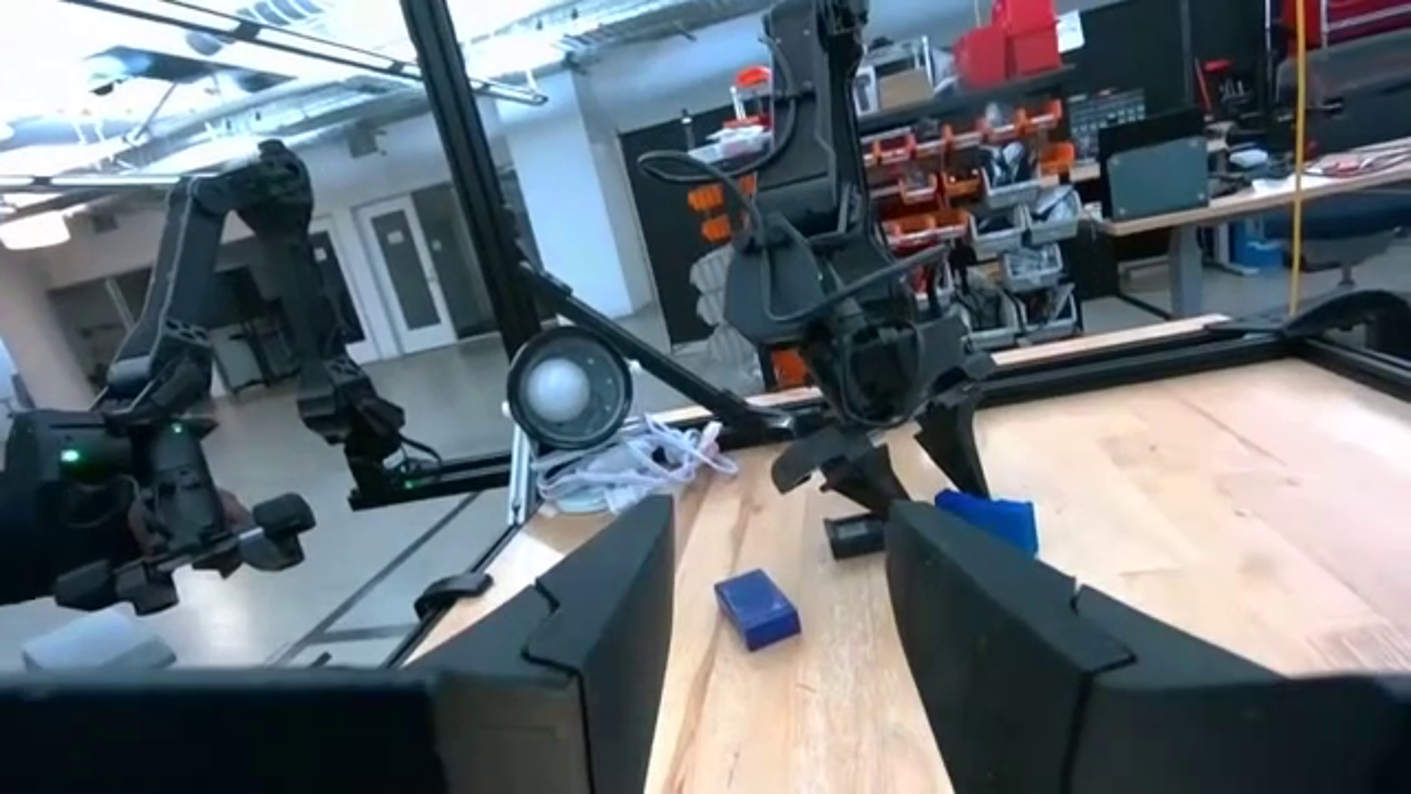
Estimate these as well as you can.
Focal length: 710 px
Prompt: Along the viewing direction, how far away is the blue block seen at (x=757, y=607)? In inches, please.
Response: 17.0 in.

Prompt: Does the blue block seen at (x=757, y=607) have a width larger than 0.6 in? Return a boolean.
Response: True

